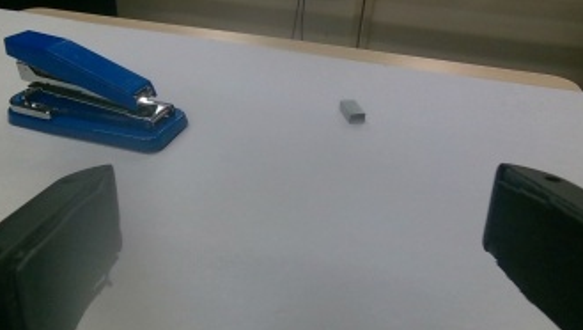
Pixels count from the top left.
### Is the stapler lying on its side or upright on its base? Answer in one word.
Upright

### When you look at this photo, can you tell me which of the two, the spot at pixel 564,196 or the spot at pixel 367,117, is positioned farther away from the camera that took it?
spot at pixel 367,117

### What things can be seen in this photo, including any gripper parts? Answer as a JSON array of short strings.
["blue stapler", "small grey block-like piece", "white tabletop", "two dark gripper fingers"]

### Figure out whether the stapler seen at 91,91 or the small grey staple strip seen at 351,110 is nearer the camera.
stapler

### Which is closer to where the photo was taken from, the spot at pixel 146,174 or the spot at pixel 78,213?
spot at pixel 78,213

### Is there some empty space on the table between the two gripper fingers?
Yes, the table surface between the two fingers is empty.

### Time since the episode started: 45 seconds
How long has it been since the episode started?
It has been 45 seconds since the episode started.

